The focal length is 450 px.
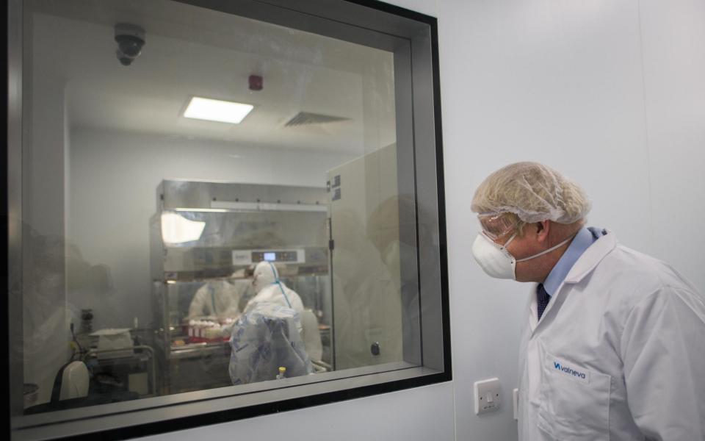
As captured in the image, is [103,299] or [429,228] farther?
[429,228]

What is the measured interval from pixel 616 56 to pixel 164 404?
1.93 metres

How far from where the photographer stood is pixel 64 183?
1077mm

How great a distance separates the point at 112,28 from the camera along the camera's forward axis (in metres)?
1.22

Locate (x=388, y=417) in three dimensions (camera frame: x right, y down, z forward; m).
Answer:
(0.10, 0.52, 1.20)

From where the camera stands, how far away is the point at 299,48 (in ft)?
4.73

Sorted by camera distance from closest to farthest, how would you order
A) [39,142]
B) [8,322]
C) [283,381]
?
1. [8,322]
2. [39,142]
3. [283,381]

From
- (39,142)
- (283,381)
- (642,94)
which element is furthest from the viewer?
(642,94)

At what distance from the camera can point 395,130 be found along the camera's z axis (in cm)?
146

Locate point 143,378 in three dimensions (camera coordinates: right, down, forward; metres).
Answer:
(-0.54, 0.41, 1.16)

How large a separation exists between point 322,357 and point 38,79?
45.5 inches

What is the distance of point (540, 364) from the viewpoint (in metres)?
1.15

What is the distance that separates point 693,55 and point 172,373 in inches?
96.5

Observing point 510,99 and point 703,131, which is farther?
point 703,131

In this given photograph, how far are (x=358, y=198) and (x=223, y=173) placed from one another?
0.59 meters

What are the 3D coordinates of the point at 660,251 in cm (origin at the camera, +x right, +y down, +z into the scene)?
(123, 12, 181)

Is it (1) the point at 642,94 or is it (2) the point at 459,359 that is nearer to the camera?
(2) the point at 459,359

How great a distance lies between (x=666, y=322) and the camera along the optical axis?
3.06ft

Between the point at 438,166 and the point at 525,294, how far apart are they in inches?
21.4

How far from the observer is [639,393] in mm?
953

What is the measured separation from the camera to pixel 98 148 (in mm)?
1276

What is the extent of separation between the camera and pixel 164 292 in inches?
66.9

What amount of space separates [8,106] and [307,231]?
1783 millimetres
